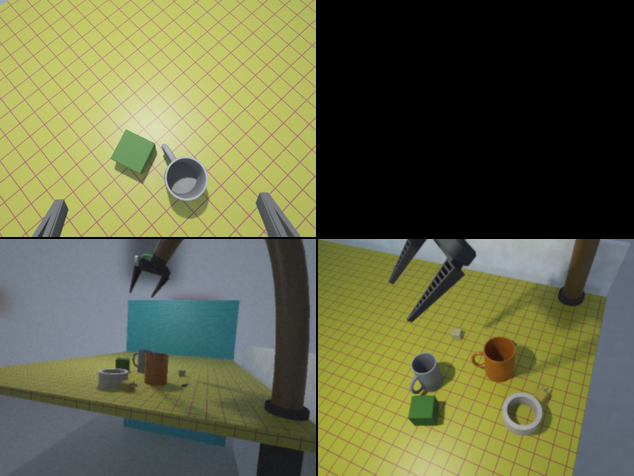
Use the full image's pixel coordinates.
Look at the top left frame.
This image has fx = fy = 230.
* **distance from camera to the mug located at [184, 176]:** 47 cm
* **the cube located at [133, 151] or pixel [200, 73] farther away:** pixel [200, 73]
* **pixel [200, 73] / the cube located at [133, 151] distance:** 24 cm
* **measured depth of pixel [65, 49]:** 54 cm
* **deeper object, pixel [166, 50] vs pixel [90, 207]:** pixel [166, 50]
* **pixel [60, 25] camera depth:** 56 cm
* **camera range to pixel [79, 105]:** 51 cm
